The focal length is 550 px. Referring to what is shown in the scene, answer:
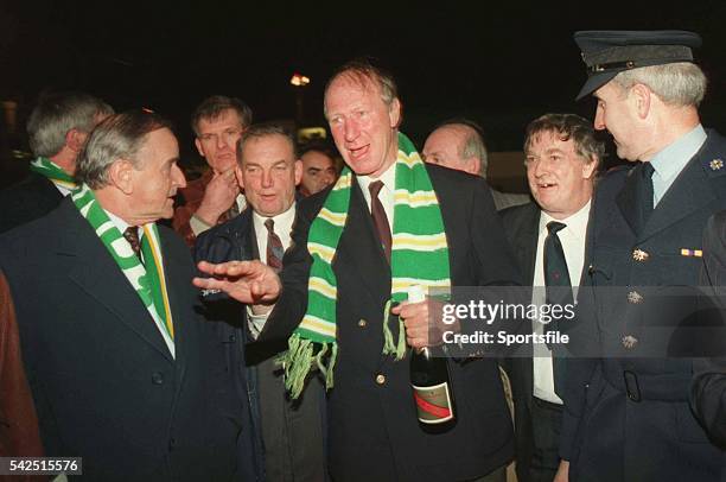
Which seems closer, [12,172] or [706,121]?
[12,172]

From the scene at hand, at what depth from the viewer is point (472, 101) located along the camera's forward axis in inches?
969

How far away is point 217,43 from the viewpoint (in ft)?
50.8

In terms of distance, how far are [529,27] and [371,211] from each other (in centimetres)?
1829

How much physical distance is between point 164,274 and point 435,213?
4.56 feet

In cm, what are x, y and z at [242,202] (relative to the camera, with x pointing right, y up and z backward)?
(-102, 33, -465)

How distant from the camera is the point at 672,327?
2.15 meters

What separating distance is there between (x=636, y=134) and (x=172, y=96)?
1604 centimetres

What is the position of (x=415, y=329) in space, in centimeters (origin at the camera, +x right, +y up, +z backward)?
(21, -36, -223)

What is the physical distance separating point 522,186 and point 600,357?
1965cm

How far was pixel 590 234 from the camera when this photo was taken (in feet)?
8.79

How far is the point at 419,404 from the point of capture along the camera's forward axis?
246 centimetres

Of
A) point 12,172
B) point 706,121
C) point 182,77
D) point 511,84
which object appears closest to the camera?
point 12,172

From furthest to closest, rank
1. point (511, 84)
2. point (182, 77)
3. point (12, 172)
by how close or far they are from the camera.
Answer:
1. point (511, 84)
2. point (182, 77)
3. point (12, 172)

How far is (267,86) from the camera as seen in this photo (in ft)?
64.5

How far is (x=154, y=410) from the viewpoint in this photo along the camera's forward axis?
2.46 m

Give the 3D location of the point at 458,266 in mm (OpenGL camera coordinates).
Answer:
(467, -125, -2688)

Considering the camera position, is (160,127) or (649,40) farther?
(160,127)

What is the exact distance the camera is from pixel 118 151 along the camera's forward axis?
8.52ft

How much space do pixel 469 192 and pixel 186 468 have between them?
6.18 feet

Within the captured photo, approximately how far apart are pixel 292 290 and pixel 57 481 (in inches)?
48.8

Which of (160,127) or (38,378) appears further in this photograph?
(160,127)

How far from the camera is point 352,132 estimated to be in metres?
2.70
